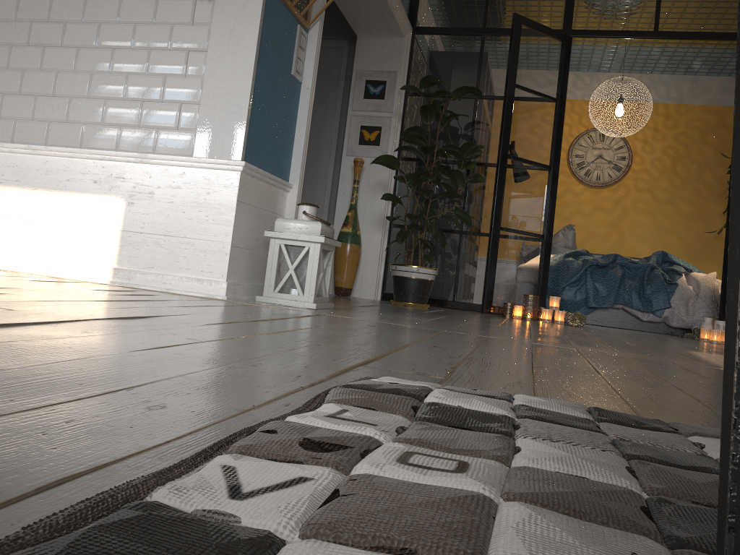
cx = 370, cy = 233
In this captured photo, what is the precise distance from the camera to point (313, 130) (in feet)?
19.5

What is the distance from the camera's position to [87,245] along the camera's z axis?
2.90m

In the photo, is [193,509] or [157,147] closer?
[193,509]

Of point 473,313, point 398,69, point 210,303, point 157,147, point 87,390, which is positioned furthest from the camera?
point 398,69

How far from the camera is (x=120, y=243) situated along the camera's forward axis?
2.86m

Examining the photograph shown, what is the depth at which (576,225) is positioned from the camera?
7.63 m

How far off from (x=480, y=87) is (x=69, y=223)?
3559mm

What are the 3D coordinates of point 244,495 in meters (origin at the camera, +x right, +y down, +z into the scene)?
(-0.07, 0.16, 0.38)

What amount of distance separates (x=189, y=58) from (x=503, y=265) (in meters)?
2.88

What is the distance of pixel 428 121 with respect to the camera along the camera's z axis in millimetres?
4858

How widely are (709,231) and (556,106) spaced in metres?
3.33

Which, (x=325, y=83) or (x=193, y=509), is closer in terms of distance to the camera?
(x=193, y=509)

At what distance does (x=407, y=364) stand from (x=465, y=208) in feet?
13.5

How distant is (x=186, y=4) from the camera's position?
2.87 metres

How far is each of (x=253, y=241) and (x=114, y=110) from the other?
0.87 m

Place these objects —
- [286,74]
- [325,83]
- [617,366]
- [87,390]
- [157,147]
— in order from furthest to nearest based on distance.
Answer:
[325,83] > [286,74] > [157,147] > [617,366] > [87,390]

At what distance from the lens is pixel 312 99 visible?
3.43 meters

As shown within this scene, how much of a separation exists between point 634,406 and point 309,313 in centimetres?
154

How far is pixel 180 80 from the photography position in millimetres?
2841

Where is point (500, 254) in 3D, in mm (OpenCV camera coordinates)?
(985, 158, 4828)

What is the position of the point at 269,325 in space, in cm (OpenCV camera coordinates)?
(-28, 26, 179)

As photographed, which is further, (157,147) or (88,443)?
(157,147)

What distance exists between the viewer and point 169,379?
32.8 inches
